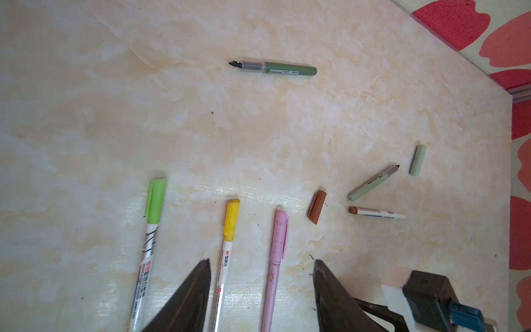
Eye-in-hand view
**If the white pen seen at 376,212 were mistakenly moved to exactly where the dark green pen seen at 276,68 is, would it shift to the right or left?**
Left

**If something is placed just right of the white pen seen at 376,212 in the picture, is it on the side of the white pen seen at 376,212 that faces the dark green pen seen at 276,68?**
No

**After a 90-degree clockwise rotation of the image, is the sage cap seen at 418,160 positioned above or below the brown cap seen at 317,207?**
Below

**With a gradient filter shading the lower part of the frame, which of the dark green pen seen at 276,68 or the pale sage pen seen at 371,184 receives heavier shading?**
The pale sage pen

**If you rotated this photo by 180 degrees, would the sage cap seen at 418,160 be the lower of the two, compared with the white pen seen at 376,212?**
Yes

